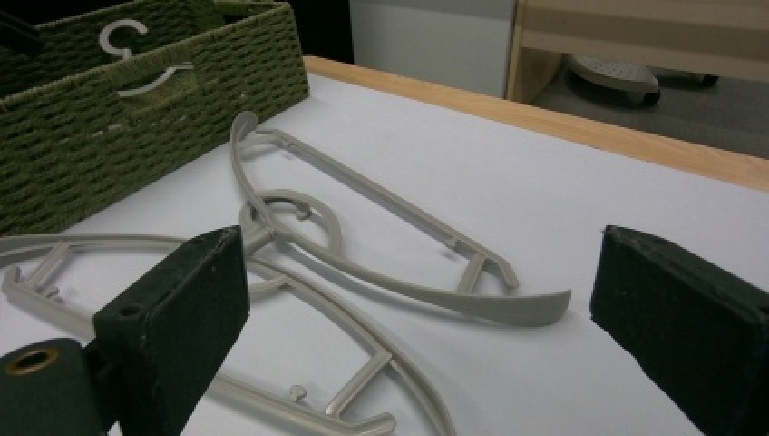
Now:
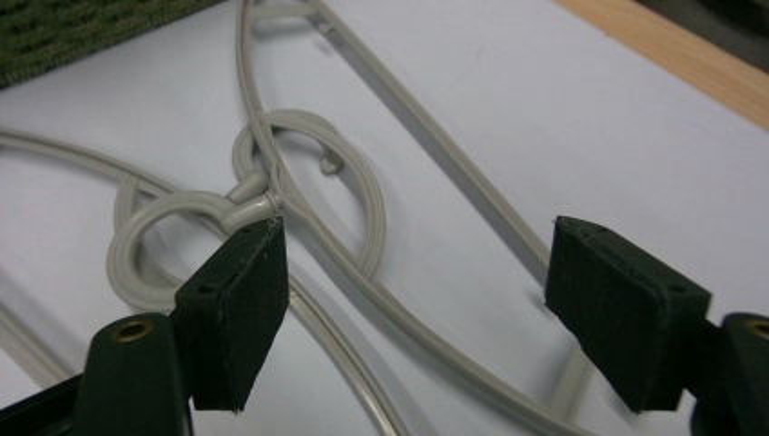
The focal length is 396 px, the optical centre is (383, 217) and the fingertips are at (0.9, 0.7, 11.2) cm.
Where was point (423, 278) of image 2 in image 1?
[371, 256]
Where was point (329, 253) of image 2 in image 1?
[308, 253]
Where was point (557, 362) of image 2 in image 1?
[462, 275]
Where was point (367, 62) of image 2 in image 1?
[316, 156]
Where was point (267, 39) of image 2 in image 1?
[250, 159]
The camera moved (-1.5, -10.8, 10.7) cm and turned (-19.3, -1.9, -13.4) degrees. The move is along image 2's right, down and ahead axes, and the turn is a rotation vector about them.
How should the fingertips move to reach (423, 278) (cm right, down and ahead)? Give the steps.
Same point in image 1: (371, 256)
Lens distortion: small
With the camera's turn undone = (371, 256) rotated by (19.3, 1.9, 13.4) degrees = (391, 119)
Parallax in y = 119 − 278 = -159 px
Pixels from centre = 119 − 217 = -98 px
Depth = (focal length × move down − pixels from centre × move ahead) ÷ parallax = (396 × (-10.8) − (-98) × 10.7) ÷ (-159) = (-4276.8 − (-1048.6)) ÷ (-159) = -3228.2 ÷ (-159) = 20.3 cm
Right of the camera = (x − centre x) × depth ÷ focal length = (423 − 383) × 20.3 ÷ 396 = 2.1 cm
Down from the camera = (y − centre y) × depth ÷ focal length = (278 − 217) × 20.3 ÷ 396 = 3.1 cm
Offset = (right, down, depth) − fingertips = (2.1, 3.1, 20.3) − (0.9, 0.7, 11.2) = (1.2, 2.4, 9.1) cm
Between the fingers? no
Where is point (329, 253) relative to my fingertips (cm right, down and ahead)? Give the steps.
Same point in image 1: (308, 253)
Lens distortion: small
With the camera's turn undone = (308, 253) rotated by (19.3, 1.9, 13.4) degrees = (329, 101)
Parallax in y = 101 − 253 = -152 px
Pixels from centre = 101 − 217 = -116 px
Depth = (focal length × move down − pixels from centre × move ahead) ÷ parallax = (396 × (-10.8) − (-116) × 10.7) ÷ (-152) = (-4276.8 − (-1241.2)) ÷ (-152) = -3035.6 ÷ (-152) = 20.0 cm
Right of the camera = (x − centre x) × depth ÷ focal length = (329 − 383) × 20.0 ÷ 396 = -2.7 cm
Down from the camera = (y − centre y) × depth ÷ focal length = (253 − 217) × 20.0 ÷ 396 = 1.8 cm
Offset = (right, down, depth) − fingertips = (-2.7, 1.8, 20.0) − (0.9, 0.7, 11.2) = (-3.6, 1.1, 8.8) cm
Between the fingers? no
